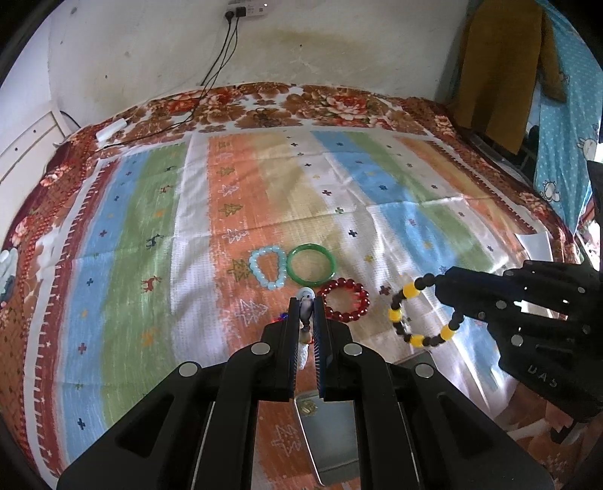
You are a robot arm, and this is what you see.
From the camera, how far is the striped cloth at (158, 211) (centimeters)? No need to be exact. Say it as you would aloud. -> Thirty-seven centimetres.
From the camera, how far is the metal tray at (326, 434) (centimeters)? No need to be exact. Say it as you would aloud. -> Eighteen centimetres.
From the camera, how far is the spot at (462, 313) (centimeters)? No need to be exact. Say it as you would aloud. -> Eleven centimetres.
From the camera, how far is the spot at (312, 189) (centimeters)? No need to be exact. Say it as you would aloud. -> Forty-five centimetres.
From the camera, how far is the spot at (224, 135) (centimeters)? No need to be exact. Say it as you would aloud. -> Fifty-nine centimetres.
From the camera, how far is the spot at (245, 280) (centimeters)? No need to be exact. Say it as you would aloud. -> Thirty-one centimetres.
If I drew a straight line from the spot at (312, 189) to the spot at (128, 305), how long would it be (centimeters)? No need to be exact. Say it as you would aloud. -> Thirty-nine centimetres.
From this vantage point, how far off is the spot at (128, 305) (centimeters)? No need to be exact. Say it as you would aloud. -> Twenty-five centimetres.
